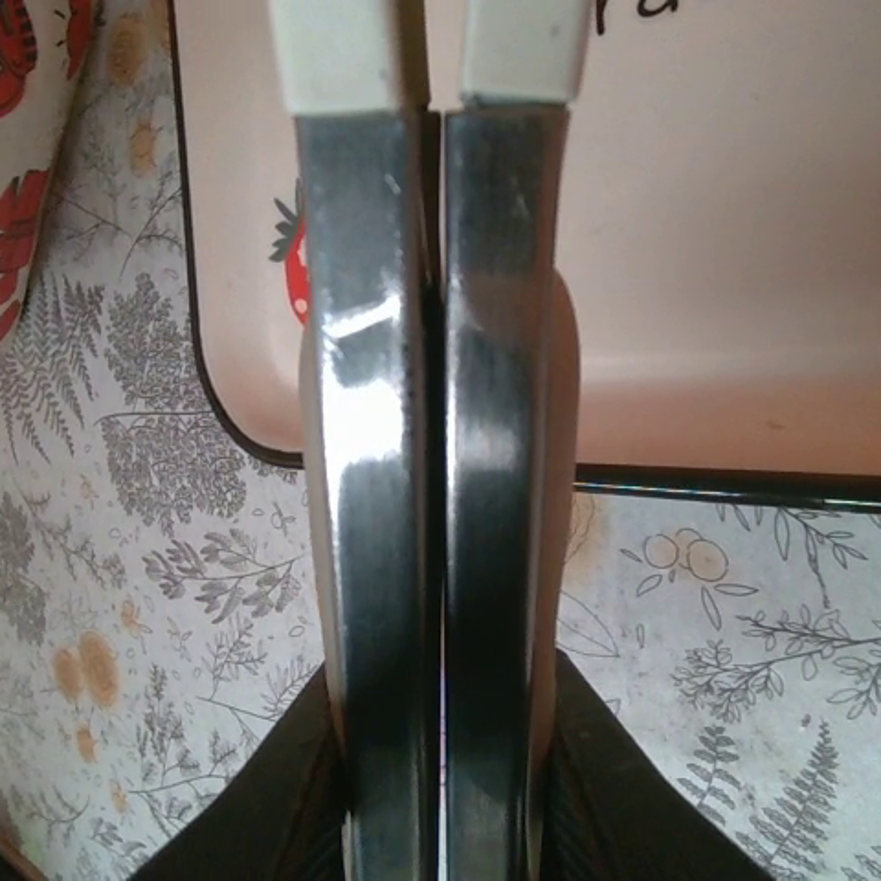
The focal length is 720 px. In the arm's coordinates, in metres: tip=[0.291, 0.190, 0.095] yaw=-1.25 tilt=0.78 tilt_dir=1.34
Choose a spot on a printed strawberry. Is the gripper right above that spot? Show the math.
Printed strawberry: pixel (289, 252)
Spot straight below the gripper: (681, 559)
Offset right in the picture ≈ -0.122 m
Offset up in the picture ≈ 0.082 m
Picture right, in the arm's axes = (cos(yaw), sin(yaw)) = (cos(-1.25), sin(-1.25)) = (0.315, -0.949)
Picture up, in the arm's axes = (-sin(yaw), cos(yaw)) = (0.949, 0.315)
Move = offset right × picture right + offset up × picture up = -0.122 × (0.315, -0.949) + 0.082 × (0.949, 0.315) = (0.039, 0.142) m
Target = tip + move = (0.291, 0.190) + (0.039, 0.142) = (0.330, 0.332) m
Length of the move = √(0.039² + 0.142²) = 0.147 m
Lined up (within 0.02 m)? 0.147 ≥ 0.02, so no
